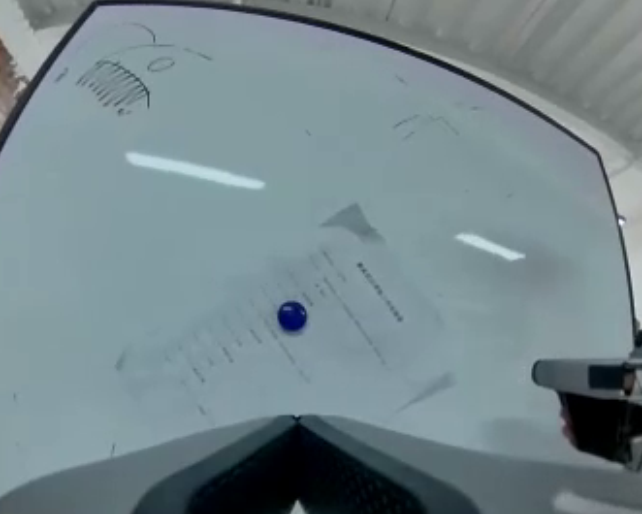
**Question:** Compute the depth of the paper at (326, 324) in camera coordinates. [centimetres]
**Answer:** 29.0

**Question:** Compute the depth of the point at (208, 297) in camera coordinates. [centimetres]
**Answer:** 26.3

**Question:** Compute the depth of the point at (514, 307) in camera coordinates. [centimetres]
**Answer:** 36.9

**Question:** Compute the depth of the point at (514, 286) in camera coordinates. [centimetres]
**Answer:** 37.7

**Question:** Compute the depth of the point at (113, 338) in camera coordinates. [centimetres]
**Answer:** 22.7

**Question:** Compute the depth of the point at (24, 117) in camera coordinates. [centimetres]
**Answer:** 24.0

